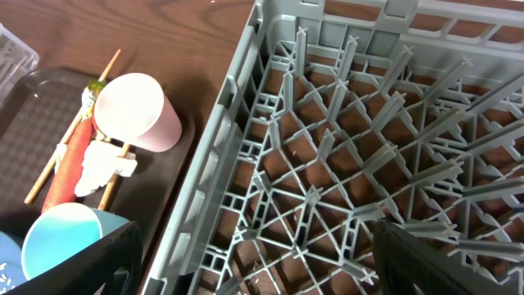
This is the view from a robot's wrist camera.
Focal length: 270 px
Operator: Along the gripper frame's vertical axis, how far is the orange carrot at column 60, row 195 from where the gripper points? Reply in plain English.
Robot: The gripper's vertical error to the orange carrot at column 60, row 195, expressed in its own frame, is 11.5 cm down.
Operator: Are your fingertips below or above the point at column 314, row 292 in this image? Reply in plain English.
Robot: The fingertips appear above the point at column 314, row 292 in the image.
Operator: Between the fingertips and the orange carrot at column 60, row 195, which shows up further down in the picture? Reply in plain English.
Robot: In the picture, the fingertips appear further down.
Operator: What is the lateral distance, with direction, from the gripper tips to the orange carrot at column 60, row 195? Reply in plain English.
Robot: For the fingers to line up with the orange carrot at column 60, row 195, the hand should shift 24.1 cm left.
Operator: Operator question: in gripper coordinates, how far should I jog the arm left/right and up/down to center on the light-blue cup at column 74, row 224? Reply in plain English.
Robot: Aligning the claw with the light-blue cup at column 74, row 224 in the gripper's own frame takes 19.3 cm left and 11.6 cm down.
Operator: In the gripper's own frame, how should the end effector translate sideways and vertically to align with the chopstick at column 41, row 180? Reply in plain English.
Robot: The sideways and vertical offset from the gripper's axis to the chopstick at column 41, row 180 is 28.8 cm left and 11.3 cm down.
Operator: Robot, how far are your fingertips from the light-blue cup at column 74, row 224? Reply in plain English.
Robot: Distance from the fingertips to the light-blue cup at column 74, row 224: 26.5 cm.
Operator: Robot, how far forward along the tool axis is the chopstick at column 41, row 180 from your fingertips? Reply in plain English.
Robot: The fingertips would draw level with the chopstick at column 41, row 180 after a forward move of 22.1 cm.
